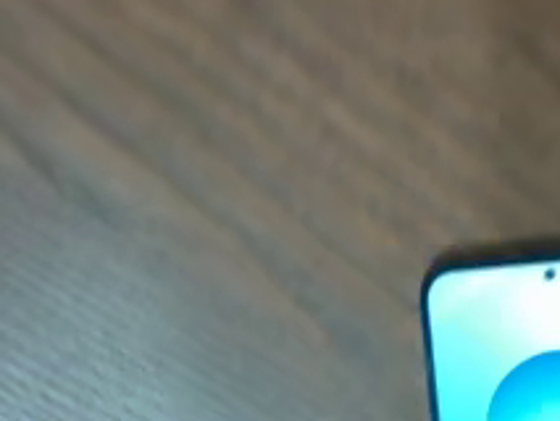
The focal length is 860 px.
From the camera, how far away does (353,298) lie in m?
0.251

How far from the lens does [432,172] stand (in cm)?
24.7

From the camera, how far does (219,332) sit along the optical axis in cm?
25.5

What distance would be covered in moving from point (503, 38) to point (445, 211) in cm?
5.2

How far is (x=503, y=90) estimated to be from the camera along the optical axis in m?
0.244

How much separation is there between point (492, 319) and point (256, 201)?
7.5cm

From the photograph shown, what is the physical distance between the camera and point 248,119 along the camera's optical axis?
0.252m

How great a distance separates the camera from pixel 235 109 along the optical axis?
252 mm

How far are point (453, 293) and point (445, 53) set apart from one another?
68 mm

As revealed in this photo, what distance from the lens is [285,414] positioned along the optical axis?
0.834ft

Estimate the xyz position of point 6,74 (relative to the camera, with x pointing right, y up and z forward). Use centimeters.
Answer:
(-7.0, 3.5, 25.8)

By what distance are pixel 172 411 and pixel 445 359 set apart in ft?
0.263

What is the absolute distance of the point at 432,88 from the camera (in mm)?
246

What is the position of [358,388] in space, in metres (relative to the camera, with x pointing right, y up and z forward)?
(0.023, -0.052, 0.252)

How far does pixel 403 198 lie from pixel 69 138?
0.092 m

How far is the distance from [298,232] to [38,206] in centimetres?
7.0

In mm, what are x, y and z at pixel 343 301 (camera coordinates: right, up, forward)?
(19, -26, 251)

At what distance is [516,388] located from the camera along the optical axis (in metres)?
0.238
